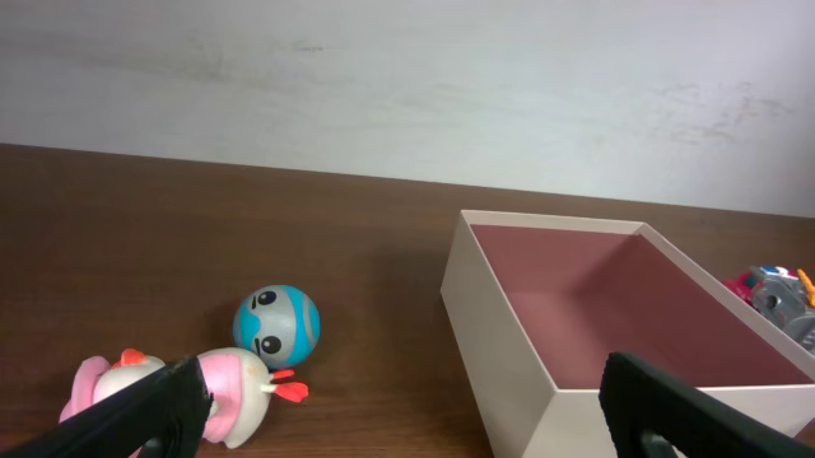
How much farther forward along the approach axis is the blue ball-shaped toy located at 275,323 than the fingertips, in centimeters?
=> 14 cm
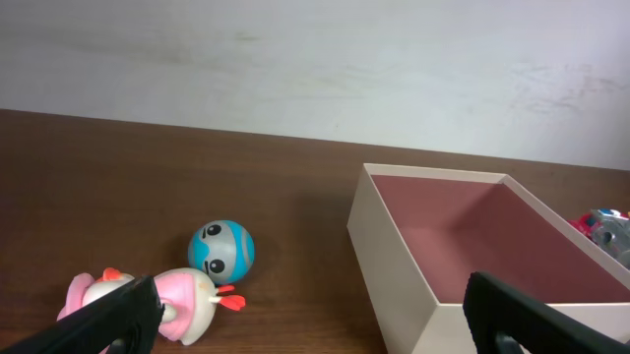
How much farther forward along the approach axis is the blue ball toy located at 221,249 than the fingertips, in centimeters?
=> 14 cm
